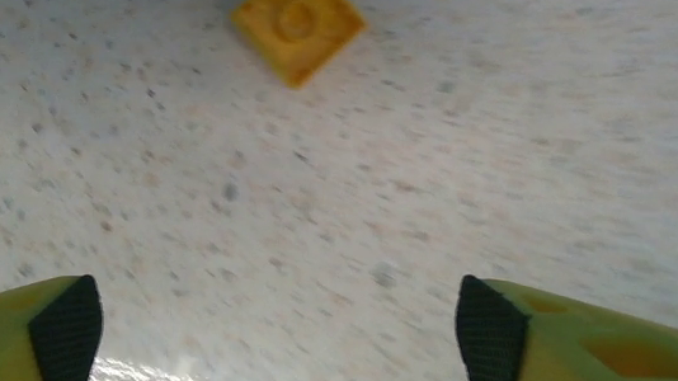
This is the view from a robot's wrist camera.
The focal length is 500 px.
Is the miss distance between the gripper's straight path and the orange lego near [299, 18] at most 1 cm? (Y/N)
N

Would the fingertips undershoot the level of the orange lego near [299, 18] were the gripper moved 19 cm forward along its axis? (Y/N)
N

